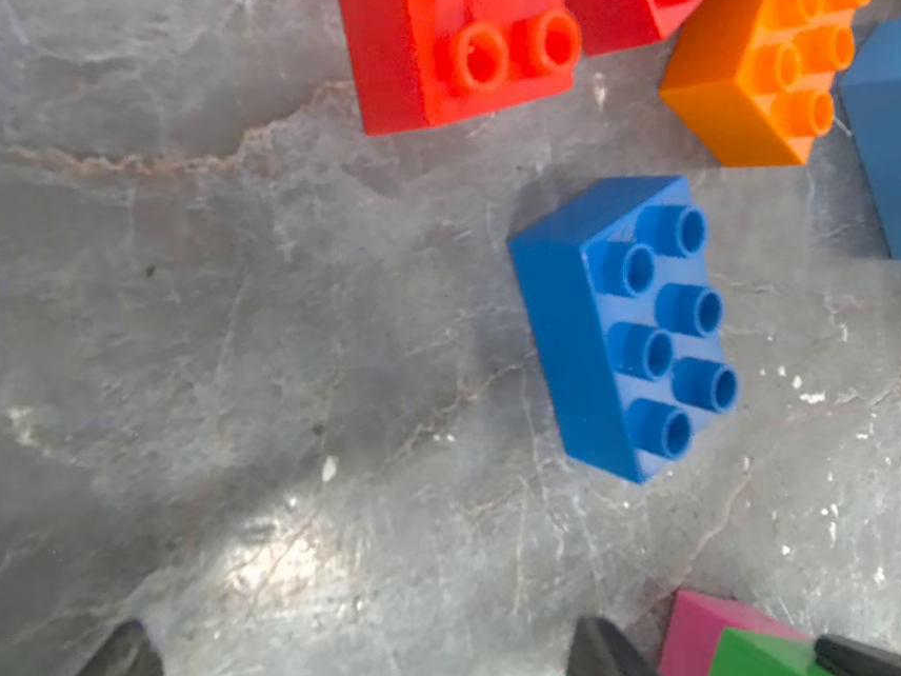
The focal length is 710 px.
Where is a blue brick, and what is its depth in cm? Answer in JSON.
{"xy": [623, 301], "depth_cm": 13.1}
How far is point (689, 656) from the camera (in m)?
0.17
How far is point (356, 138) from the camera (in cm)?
12.0
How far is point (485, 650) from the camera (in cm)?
14.2
